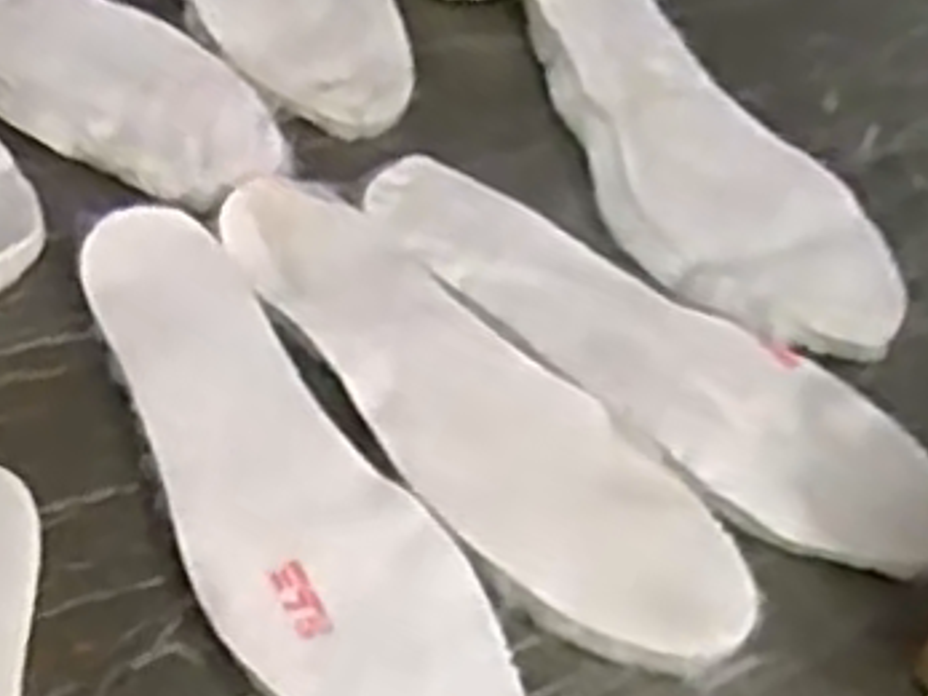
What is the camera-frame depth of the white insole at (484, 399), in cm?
61.6
